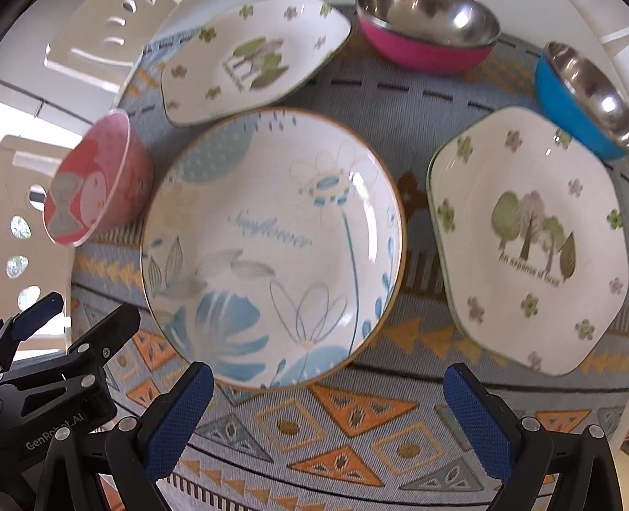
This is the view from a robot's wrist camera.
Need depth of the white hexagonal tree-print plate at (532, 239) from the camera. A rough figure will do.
About 6 in
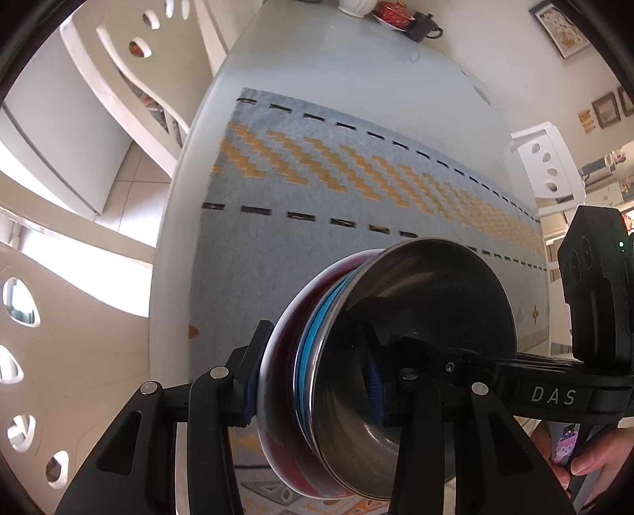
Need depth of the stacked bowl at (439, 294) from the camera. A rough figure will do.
About 5 in
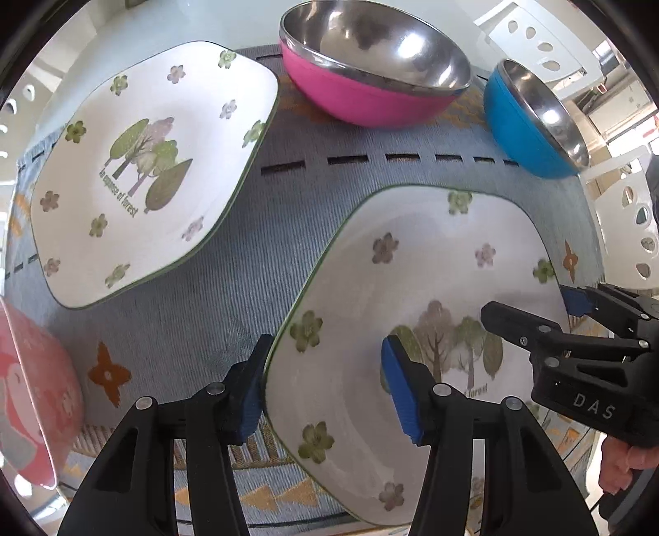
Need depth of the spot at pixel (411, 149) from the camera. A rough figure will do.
About 5 in
